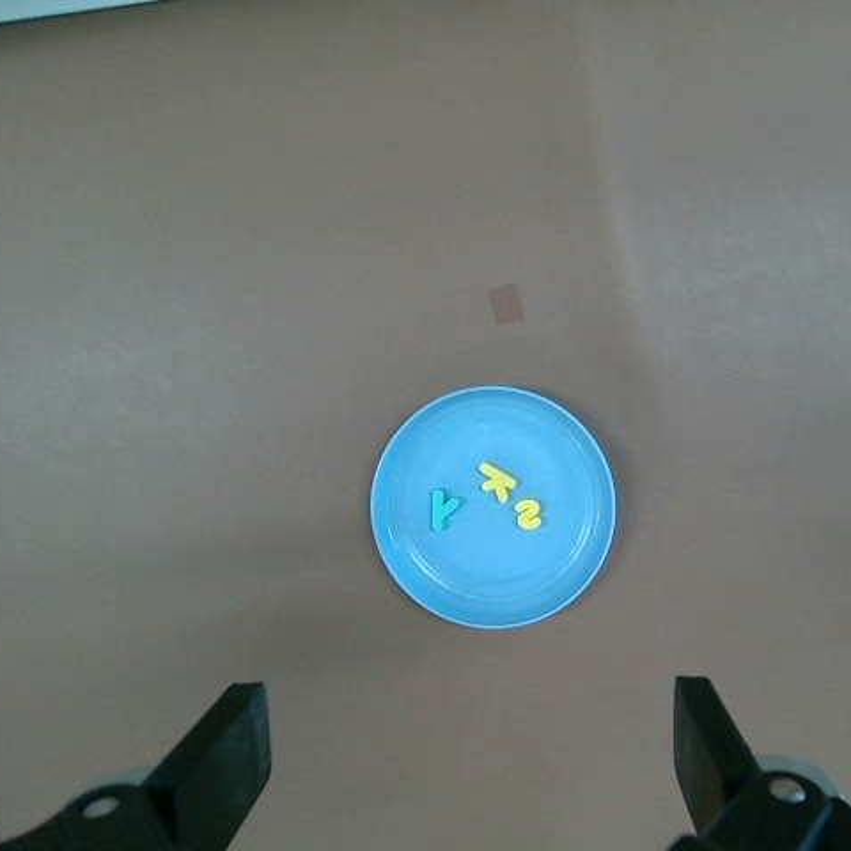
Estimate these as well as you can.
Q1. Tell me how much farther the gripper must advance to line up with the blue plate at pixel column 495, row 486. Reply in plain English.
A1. 40.4cm.

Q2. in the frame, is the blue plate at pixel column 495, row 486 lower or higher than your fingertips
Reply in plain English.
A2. The blue plate at pixel column 495, row 486 is higher in the frame.

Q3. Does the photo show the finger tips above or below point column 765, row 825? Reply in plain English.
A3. In the photo, the finger tips are above point column 765, row 825.

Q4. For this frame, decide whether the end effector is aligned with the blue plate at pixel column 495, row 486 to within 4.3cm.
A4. yes

